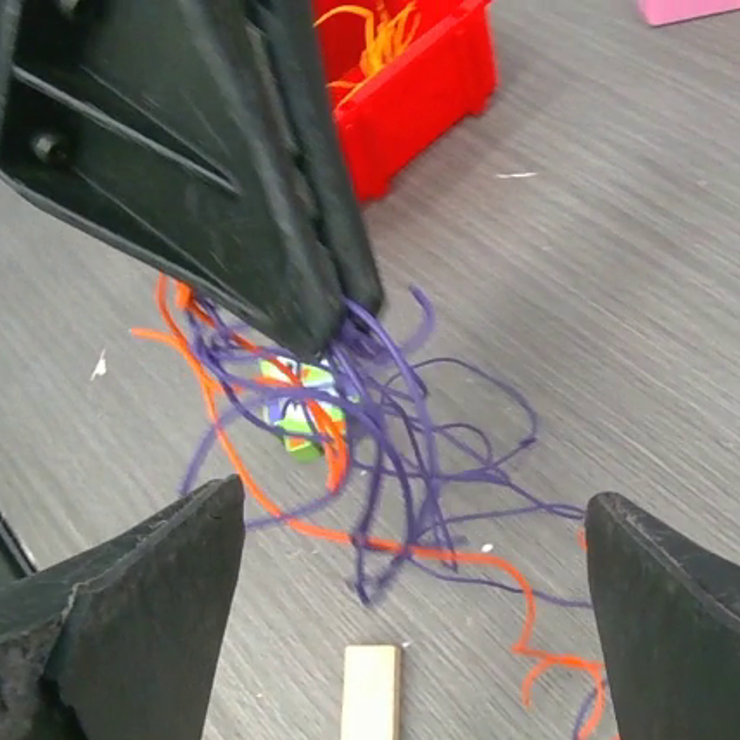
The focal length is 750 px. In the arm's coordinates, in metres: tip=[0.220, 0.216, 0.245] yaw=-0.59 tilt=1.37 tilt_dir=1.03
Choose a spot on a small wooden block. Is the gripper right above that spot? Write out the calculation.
Small wooden block: pixel (374, 661)
Going straight down, the gripper lands at: (521, 677)
Gap right in the image: about -0.068 m
Gap up in the image: about 0.006 m
Image right, in the arm's axes = (cos(yaw), sin(yaw)) = (cos(-0.59), sin(-0.59)) = (0.831, -0.556)
Image up, in the arm's axes = (-sin(yaw), cos(yaw)) = (0.556, 0.831)
Move = gap right * image right + gap up * image up = -0.068 * (0.831, -0.556) + 0.006 * (0.556, 0.831) = (-0.053, 0.043) m
New position = tip + move = (0.220, 0.216) + (-0.053, 0.043) = (0.167, 0.259) m
Length of the move = sqrt((-0.053)^2 + 0.043^2) = 0.068 m
Lined up (within 0.02 m)? 0.068 >= 0.02, so no
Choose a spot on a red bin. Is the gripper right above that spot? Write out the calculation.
Red bin: pixel (434, 82)
Going straight down, the gripper lands at: (521, 677)
Gap right in the image: about -0.029 m
Gap up in the image: about 0.338 m
Image right, in the arm's axes = (cos(yaw), sin(yaw)) = (cos(-0.59), sin(-0.59)) = (0.831, -0.556)
Image up, in the arm's axes = (-sin(yaw), cos(yaw)) = (0.556, 0.831)
Move = gap right * image right + gap up * image up = -0.029 * (0.831, -0.556) + 0.338 * (0.556, 0.831) = (0.164, 0.297) m
New position = tip + move = (0.220, 0.216) + (0.164, 0.297) = (0.384, 0.513) m
Length of the move = sqrt(0.164^2 + 0.297^2) = 0.339 m
Lined up (within 0.02 m)? 0.339 >= 0.02, so no
